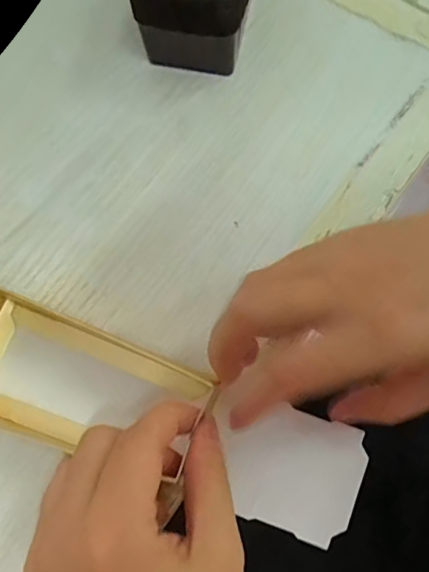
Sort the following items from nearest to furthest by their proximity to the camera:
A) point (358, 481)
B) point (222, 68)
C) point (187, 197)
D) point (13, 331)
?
point (358, 481) → point (13, 331) → point (187, 197) → point (222, 68)

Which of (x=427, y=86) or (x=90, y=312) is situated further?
(x=427, y=86)

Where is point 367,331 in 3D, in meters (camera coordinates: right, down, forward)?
(0.051, 0.016, 0.156)

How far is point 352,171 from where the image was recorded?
0.845 feet

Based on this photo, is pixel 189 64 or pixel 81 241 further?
pixel 189 64

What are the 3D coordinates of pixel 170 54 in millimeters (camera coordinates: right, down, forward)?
(-23, -122, 284)

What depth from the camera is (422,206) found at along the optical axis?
1.086 meters

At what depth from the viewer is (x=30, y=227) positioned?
0.836 feet

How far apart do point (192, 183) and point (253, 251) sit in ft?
0.162

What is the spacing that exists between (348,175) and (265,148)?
0.149 ft

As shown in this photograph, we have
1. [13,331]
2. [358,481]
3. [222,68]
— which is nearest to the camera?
[358,481]

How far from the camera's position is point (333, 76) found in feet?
0.911

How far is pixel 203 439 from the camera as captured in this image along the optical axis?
0.182m

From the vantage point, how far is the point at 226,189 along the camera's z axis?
25.7 centimetres

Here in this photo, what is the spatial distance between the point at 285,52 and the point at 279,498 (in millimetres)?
238

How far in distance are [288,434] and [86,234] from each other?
14.1 centimetres

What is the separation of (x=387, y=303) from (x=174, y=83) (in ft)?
0.615

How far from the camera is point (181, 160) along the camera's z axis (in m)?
0.264

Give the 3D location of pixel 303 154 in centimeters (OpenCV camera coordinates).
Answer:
(4.7, -6.6, 26.2)

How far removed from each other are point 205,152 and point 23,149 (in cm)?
9.7

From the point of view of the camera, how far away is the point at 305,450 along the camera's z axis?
206 millimetres

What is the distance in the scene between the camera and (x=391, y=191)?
0.826 feet
